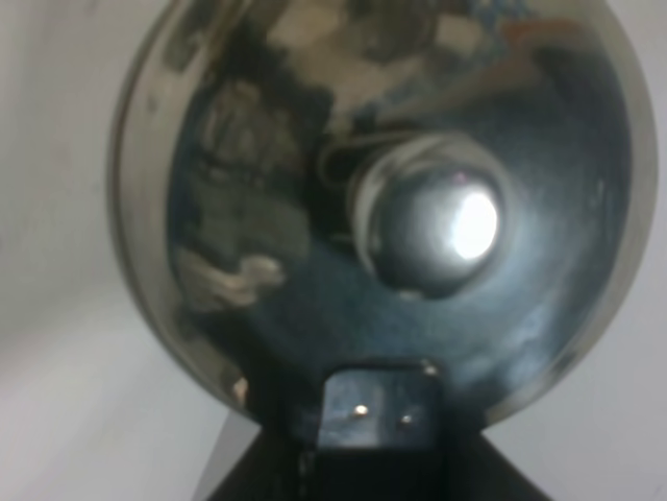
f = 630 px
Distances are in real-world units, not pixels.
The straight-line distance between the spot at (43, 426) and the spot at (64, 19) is 14 cm.
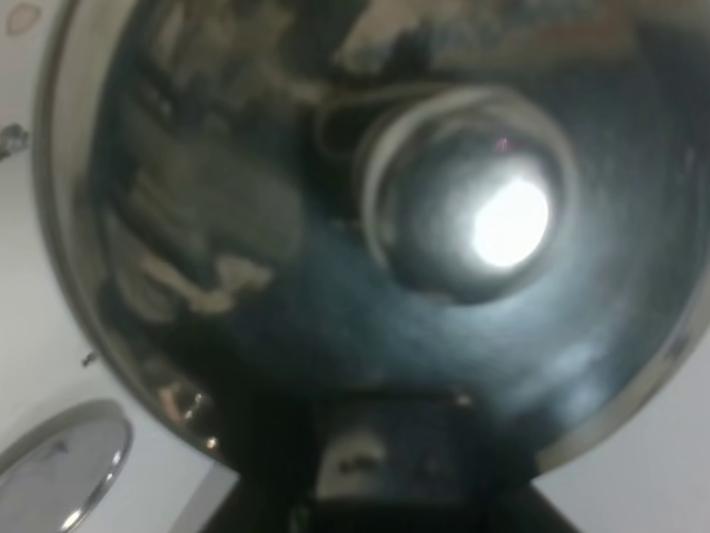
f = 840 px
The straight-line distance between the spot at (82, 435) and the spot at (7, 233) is 13 cm.
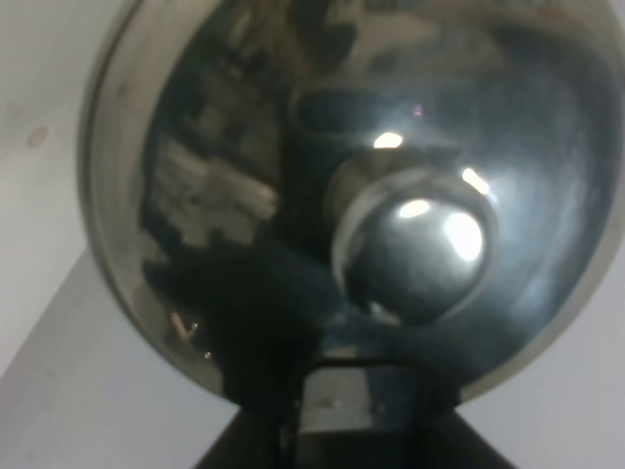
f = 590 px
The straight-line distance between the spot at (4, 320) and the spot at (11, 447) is 14 cm.
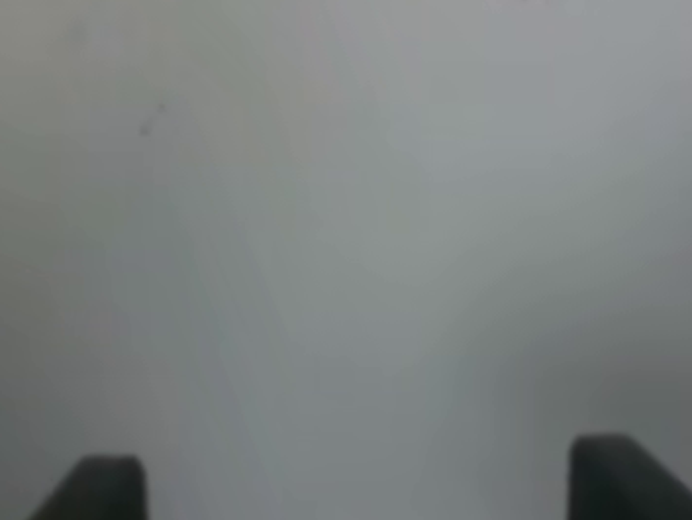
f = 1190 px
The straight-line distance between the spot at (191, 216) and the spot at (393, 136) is 7 cm.
